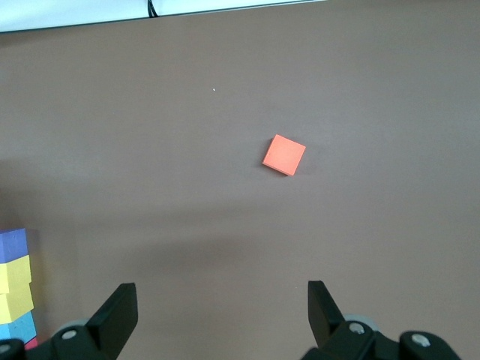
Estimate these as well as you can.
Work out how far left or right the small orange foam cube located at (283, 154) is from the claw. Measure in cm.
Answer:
About 9.4 cm right.
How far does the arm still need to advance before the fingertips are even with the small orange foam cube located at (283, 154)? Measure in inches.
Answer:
15.6 in or so.
